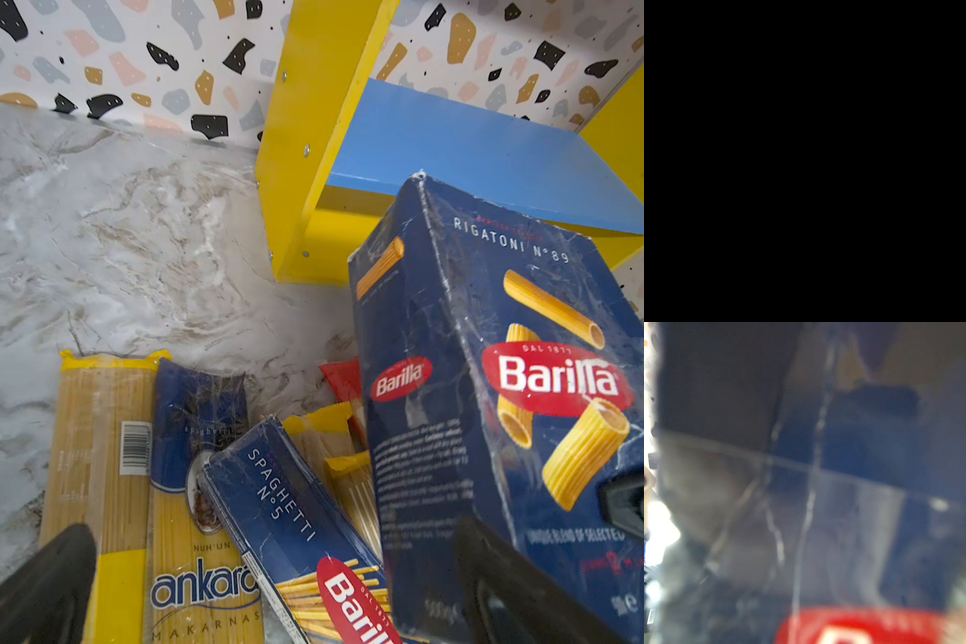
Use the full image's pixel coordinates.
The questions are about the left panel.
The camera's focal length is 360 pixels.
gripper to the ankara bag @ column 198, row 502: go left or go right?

left

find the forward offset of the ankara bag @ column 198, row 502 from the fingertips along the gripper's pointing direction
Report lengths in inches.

about 5.0 in

